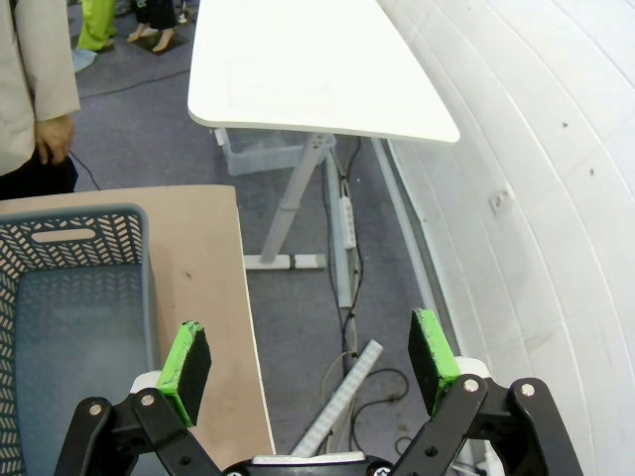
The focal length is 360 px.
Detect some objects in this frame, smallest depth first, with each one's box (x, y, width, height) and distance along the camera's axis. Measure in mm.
- gray plastic basket: [0, 204, 159, 272], 371 mm
- white table: [189, 0, 270, 269], 744 mm
- black cable: [349, 368, 61, 84], 1342 mm
- clear plastic bin: [214, 128, 122, 48], 1639 mm
- white power strip: [338, 196, 18, 54], 1673 mm

